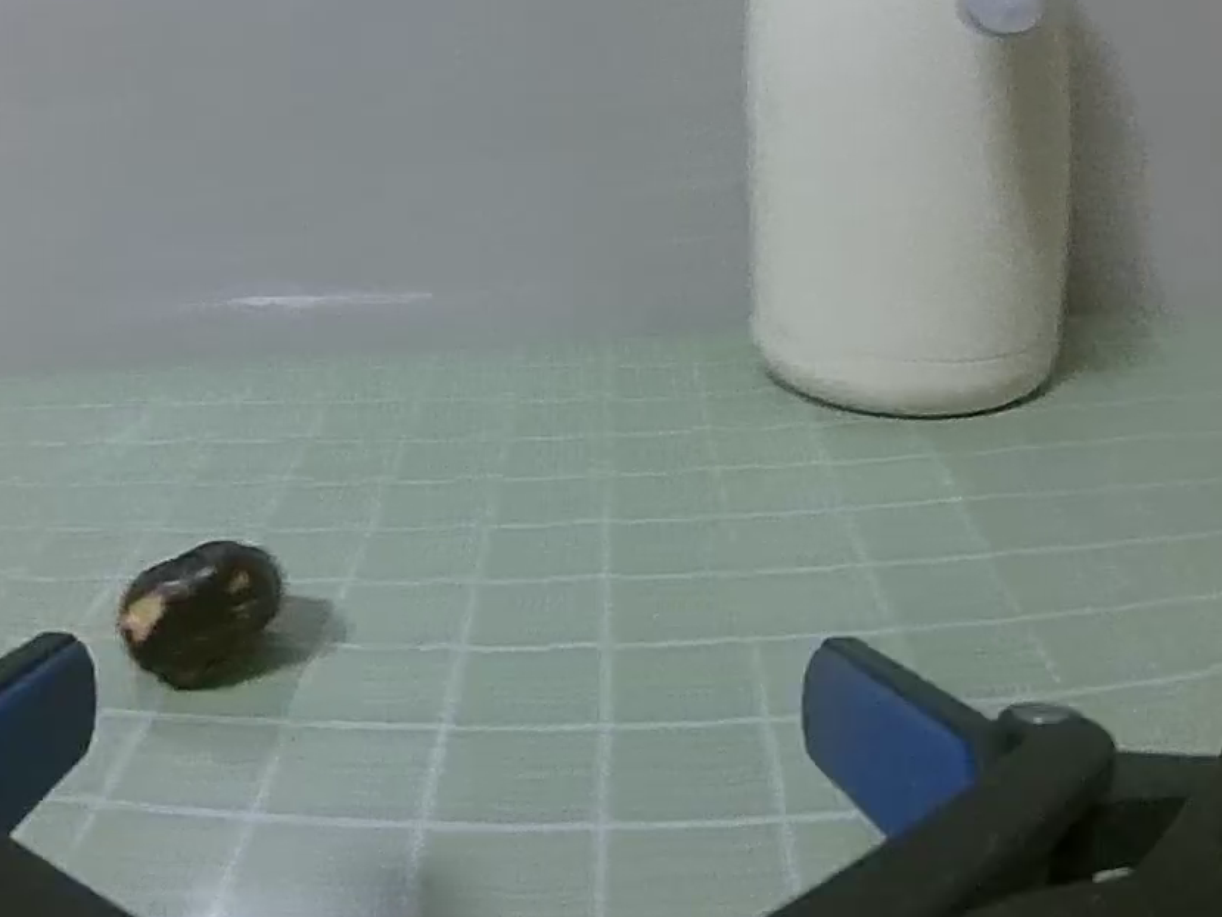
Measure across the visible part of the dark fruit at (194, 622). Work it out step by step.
True size: about 4.3 cm
Edge pixels: (127, 651), (283, 584)
Size in pixels = sqrt((283 - 127)^2 + (651 - 584)^2) = 170 px
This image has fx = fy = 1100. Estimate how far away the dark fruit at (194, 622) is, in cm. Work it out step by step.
Distance = focal length * true size / size in pixels = 1100 * 4.3 / 170 = 27.8 cm
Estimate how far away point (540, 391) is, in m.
0.44
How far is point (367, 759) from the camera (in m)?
0.24
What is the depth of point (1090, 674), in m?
0.23
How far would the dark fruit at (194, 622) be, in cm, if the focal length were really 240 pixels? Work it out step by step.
Distance = focal length * true size / size in pixels = 240 * 4.3 / 170 = 6.1 cm
